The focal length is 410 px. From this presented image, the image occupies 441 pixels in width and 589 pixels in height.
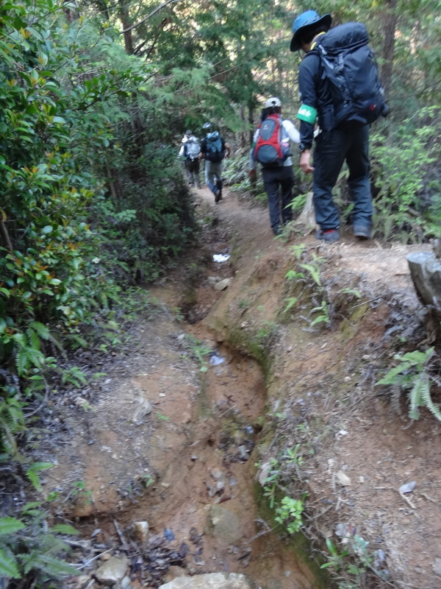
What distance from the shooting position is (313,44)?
4816 mm

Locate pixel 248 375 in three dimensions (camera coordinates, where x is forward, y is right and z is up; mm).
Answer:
(5684, 388, -1114)

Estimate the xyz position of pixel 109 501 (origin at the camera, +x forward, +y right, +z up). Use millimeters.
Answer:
(4012, -1078, -2003)

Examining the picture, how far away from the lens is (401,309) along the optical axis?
3.72m

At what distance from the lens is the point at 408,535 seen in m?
2.78

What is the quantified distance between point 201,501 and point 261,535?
2.98 feet

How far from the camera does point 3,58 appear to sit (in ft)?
10.4

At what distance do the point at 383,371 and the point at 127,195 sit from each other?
17.7 feet

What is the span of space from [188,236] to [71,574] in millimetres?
6584

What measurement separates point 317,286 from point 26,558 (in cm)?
376

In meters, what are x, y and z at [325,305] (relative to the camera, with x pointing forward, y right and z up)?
(4.67, 1.19, -0.12)

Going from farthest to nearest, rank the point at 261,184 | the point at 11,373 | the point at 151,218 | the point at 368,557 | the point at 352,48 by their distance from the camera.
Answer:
1. the point at 261,184
2. the point at 151,218
3. the point at 352,48
4. the point at 11,373
5. the point at 368,557

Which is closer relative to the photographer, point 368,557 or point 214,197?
point 368,557

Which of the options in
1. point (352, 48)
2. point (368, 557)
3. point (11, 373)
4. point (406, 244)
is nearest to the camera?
point (368, 557)

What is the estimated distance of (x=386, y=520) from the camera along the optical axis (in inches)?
114

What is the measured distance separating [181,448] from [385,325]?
103 inches

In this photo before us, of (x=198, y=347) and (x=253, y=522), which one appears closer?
(x=253, y=522)

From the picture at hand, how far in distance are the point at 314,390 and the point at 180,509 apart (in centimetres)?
194

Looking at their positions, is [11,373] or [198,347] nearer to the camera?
[11,373]

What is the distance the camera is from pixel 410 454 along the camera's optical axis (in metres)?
3.12

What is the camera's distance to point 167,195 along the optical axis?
8195 mm

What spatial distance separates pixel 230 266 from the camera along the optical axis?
8359 mm

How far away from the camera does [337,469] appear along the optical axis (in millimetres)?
3354
